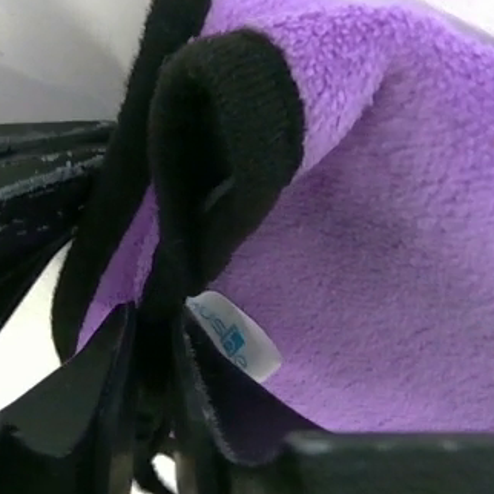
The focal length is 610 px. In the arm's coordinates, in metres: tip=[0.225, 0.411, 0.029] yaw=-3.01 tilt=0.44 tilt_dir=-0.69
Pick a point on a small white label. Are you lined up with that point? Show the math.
Small white label: pixel (212, 315)
Where the gripper would land: (174, 275)
Offset right in the image ≈ 0.016 m
Offset up in the image ≈ 0.008 m, ignoring height (the point only appears below the landing spot because of the viewpoint)
Image right, in the arm's axes = (cos(yaw), sin(yaw)) = (cos(-3.01), sin(-3.01)) = (-0.991, -0.131)
Image up, in the arm's axes = (-sin(yaw), cos(yaw)) = (0.131, -0.991)
Move = offset right × image right + offset up × image up = 0.016 × (-0.991, -0.131) + 0.008 × (0.131, -0.991) = (-0.015, -0.010) m
Goal = tip + move = (0.225, 0.411) + (-0.015, -0.010) = (0.210, 0.401) m
Distance to move = √((-0.015)² + (-0.010)²) = 0.018 m
Lined up (within 0.02 m)? 0.018 < 0.02, so yes
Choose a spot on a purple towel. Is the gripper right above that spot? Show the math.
Purple towel: pixel (407, 195)
Where the gripper would land: (174, 275)
Offset right in the image ≈ 0.051 m
Offset up in the image ≈ 0.043 m
Image right, in the arm's axes = (cos(yaw), sin(yaw)) = (cos(-3.01), sin(-3.01)) = (-0.991, -0.131)
Image up, in the arm's axes = (-sin(yaw), cos(yaw)) = (0.131, -0.991)
Move = offset right × image right + offset up × image up = 0.051 × (-0.991, -0.131) + 0.043 × (0.131, -0.991) = (-0.045, -0.049) m
Goal = tip + move = (0.225, 0.411) + (-0.045, -0.049) = (0.180, 0.362) m
Distance to move = √((-0.045)² + (-0.049)²) = 0.067 m
Lined up (within 0.02 m)? 0.067 ≥ 0.02, so no
